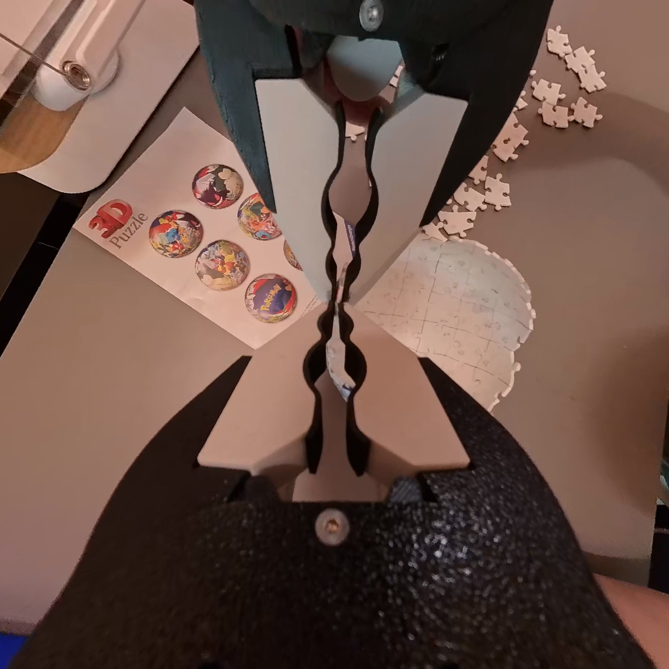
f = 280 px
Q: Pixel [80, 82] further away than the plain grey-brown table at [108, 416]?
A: No
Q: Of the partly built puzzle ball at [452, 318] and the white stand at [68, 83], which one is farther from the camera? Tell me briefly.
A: Looks like the partly built puzzle ball.
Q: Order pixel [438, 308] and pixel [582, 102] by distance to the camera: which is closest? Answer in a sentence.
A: Pixel [438, 308] is the nearer one.
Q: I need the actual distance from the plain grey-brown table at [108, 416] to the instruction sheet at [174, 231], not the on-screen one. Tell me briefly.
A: Approximately 16.2 cm.
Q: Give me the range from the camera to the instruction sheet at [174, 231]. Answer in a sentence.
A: I'd say 24.9 cm.
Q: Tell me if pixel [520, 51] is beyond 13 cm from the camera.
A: No
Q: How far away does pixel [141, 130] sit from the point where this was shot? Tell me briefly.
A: Estimated at 25.9 cm.
